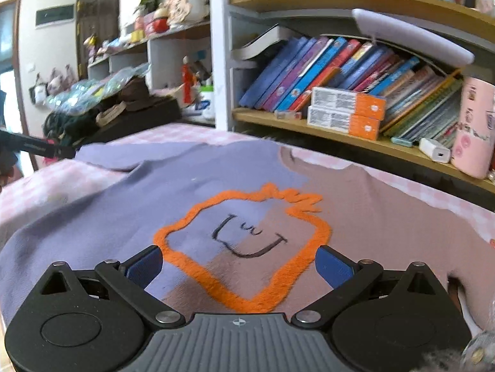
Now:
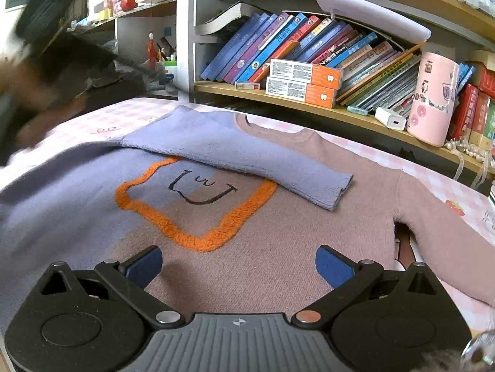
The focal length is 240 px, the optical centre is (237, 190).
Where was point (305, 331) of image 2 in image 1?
on the gripper
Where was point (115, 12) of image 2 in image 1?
[147, 34]
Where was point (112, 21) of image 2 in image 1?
[144, 43]
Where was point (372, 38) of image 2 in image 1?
[413, 63]
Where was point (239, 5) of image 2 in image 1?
[277, 29]
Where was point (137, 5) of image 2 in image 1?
[170, 27]
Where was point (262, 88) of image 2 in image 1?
[303, 117]
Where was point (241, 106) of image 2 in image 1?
[281, 136]
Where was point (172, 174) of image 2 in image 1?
[215, 219]
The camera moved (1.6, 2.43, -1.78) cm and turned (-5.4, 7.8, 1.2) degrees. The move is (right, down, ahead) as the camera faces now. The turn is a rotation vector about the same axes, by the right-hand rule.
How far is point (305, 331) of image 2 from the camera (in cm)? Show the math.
Match in image 1: it moves with the camera, so can't triangulate
Estimated depth ≈ 5.0 cm
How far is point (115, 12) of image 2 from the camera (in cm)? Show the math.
Match in image 1: (147, 34)
Lens distortion: too large to triangulate
Estimated depth ≈ 60.1 cm
